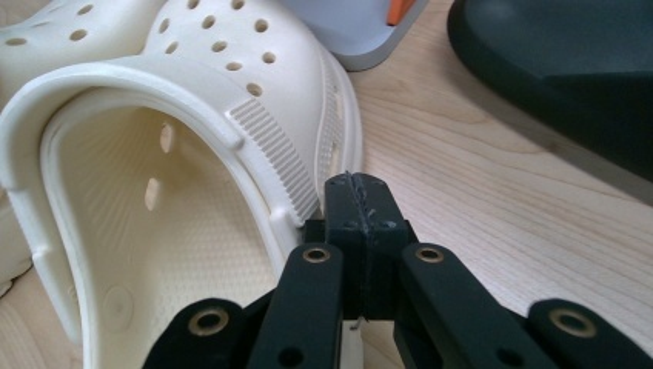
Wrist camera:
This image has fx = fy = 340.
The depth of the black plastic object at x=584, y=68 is 141 mm.
